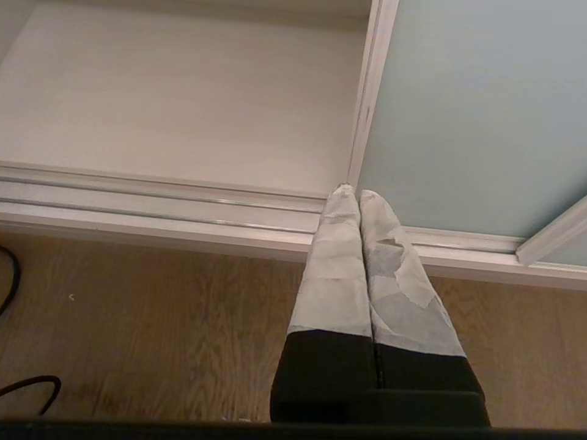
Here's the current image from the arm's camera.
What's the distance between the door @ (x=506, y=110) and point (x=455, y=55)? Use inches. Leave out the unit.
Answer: 4.3
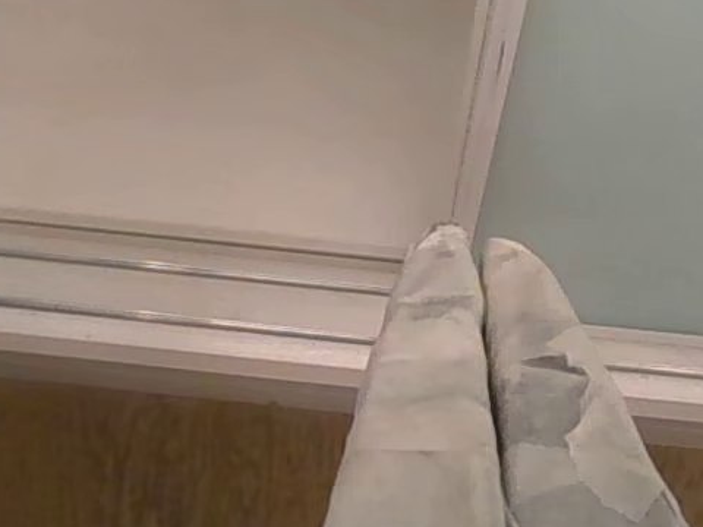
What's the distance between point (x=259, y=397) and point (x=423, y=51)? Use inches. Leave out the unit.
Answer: 12.2
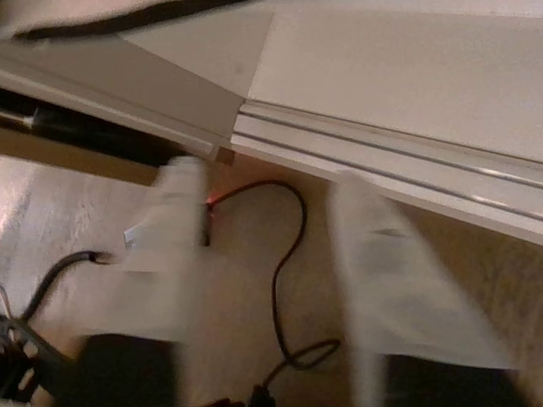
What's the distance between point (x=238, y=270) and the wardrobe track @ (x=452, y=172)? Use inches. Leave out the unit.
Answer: 18.0
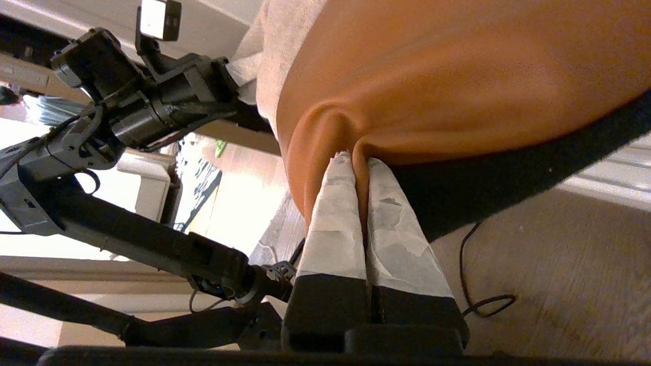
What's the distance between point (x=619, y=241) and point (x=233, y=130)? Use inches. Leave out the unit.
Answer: 33.5
